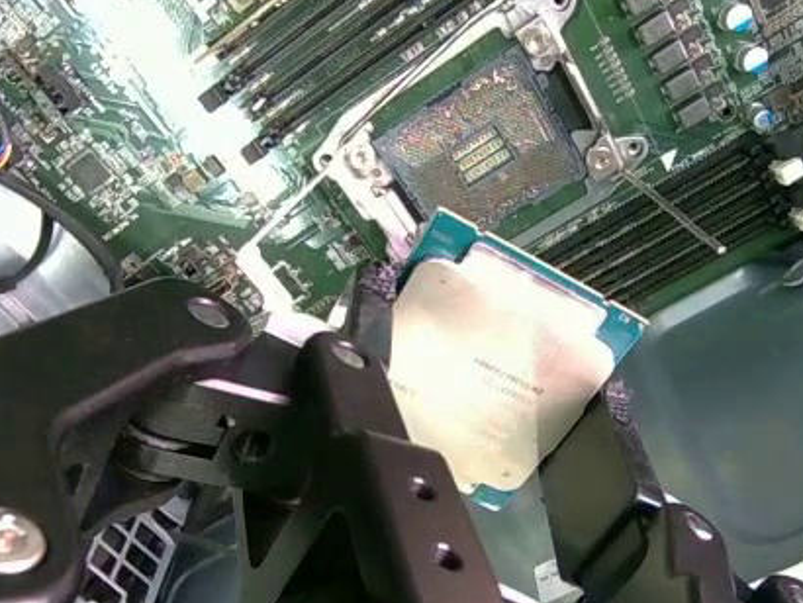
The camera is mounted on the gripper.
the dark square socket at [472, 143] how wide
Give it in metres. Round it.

around 0.06 metres

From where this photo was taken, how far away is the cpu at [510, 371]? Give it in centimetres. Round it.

around 15 centimetres

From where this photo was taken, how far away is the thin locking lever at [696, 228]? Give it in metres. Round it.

around 0.29 metres

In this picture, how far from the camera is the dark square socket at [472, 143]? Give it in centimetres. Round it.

around 27 centimetres

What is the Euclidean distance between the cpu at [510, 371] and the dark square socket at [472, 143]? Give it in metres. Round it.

around 0.15 metres

